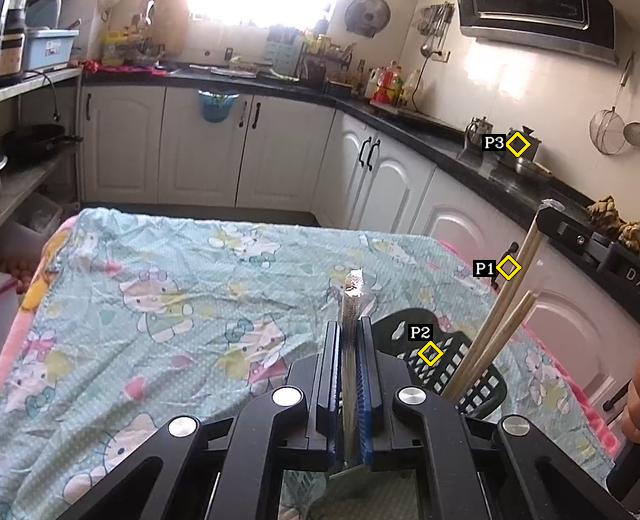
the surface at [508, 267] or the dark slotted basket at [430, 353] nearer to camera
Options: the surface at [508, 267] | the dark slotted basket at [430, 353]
the dark slotted basket at [430, 353]
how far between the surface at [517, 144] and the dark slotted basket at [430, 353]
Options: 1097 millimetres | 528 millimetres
1097 millimetres
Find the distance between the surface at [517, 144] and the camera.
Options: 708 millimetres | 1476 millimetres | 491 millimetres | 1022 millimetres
1022 millimetres
